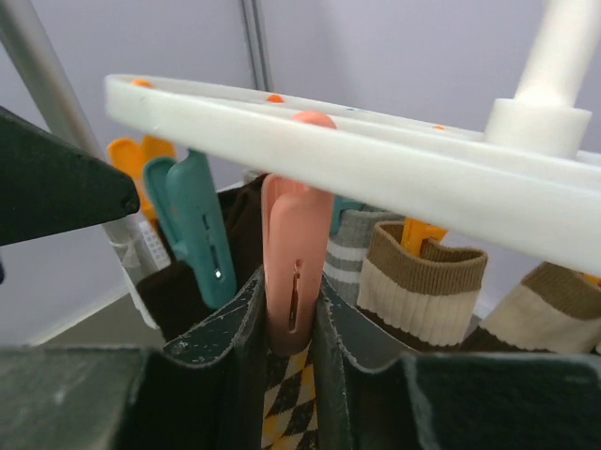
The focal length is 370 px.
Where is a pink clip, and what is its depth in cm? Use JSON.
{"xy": [295, 208], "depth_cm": 10.0}
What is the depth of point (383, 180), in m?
0.080
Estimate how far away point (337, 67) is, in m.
0.602
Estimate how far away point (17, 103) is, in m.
0.529
